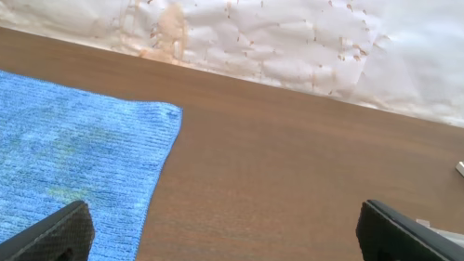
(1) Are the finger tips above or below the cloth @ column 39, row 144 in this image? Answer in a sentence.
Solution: In the image, the finger tips are below the cloth @ column 39, row 144.
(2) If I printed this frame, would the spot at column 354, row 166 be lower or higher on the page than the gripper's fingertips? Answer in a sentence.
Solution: In the frame, the spot at column 354, row 166 appears higher than the gripper's fingertips.
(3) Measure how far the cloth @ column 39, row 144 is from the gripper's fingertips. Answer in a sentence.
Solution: The distance separating the cloth @ column 39, row 144 from the fingertips is 321 mm.
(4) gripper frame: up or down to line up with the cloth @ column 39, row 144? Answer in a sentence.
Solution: For pointing at the cloth @ column 39, row 144, the required vertical shift in the gripper's frame is down.
